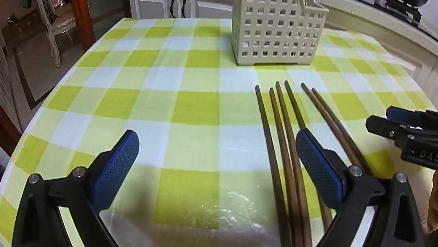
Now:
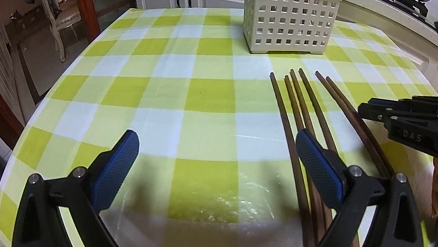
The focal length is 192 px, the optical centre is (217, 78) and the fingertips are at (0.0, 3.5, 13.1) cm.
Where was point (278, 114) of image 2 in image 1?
[261, 127]
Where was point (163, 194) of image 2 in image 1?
[150, 200]
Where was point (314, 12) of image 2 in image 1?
[300, 24]
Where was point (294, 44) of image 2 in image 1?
[281, 56]
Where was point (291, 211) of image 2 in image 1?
[269, 220]
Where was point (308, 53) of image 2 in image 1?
[295, 64]
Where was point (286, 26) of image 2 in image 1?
[272, 39]
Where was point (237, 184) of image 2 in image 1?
[219, 193]
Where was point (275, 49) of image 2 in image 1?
[261, 61]
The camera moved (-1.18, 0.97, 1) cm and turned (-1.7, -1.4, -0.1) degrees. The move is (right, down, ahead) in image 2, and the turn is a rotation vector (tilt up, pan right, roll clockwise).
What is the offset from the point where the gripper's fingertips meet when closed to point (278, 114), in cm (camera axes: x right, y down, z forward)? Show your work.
Same point in image 1: (261, 127)
Lens distortion: too large to triangulate
Depth by eye ≈ 20.2 cm
Right of the camera ≈ 6.7 cm
Down from the camera ≈ 4.1 cm
Offset = (right, down, depth) - fingertips = (6.7, 4.1, 20.2) - (0.0, 3.5, 13.1) = (6.7, 0.6, 7.1) cm
Between the fingers? no
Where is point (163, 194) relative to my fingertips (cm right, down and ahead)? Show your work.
Same point in image 1: (150, 200)
Lens distortion: too large to triangulate
Depth by eye ≈ 13.4 cm
Right of the camera ≈ -4.5 cm
Down from the camera ≈ 9.7 cm
Offset = (right, down, depth) - fingertips = (-4.5, 9.7, 13.4) - (0.0, 3.5, 13.1) = (-4.5, 6.2, 0.3) cm
Between the fingers? no
